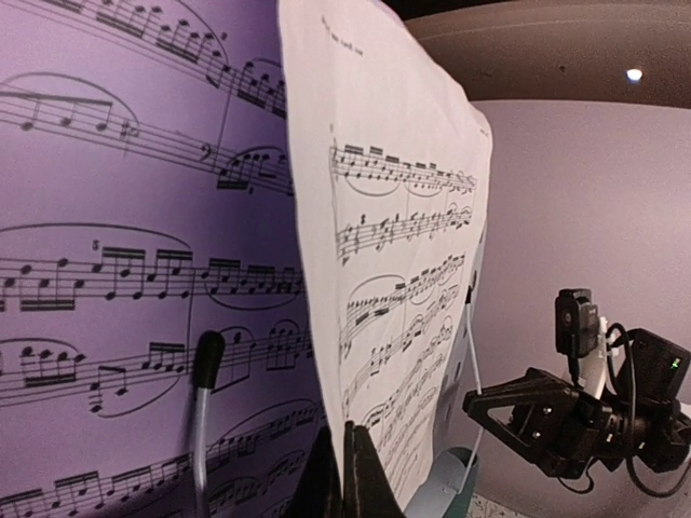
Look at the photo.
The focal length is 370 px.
From the camera, how far is the spot at (597, 400)? I need it in cm. Roughly is fine. Number only.
22
Depth-wise, how much farther is the spot at (477, 80) than the spot at (628, 147)? I need it in cm. Roughly is fine. Number only.
228
Camera-to-spot at (529, 297) range? I need it in cm. Roughly is fine. Number only.
71
How long would a straight line from the spot at (556, 281) to the spot at (477, 80) be? I need it in cm. Roughly is fine. Number only.
277
How far back from the lens is the spot at (556, 281)? I need it in cm. Roughly is fine. Number only.
67
Is the distance from the camera to the spot at (606, 263) smaller than the distance from the camera to the spot at (614, 432)? Write 1 for yes and 0 for no.
0
